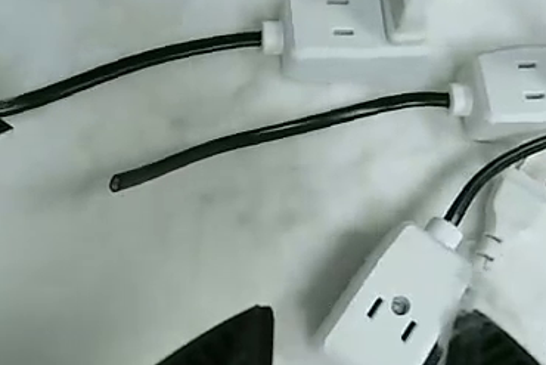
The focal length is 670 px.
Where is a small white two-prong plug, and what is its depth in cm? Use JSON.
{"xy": [521, 195], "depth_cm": 23.6}
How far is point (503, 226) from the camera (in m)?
0.232
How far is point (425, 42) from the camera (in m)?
0.231
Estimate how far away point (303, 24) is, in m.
0.224
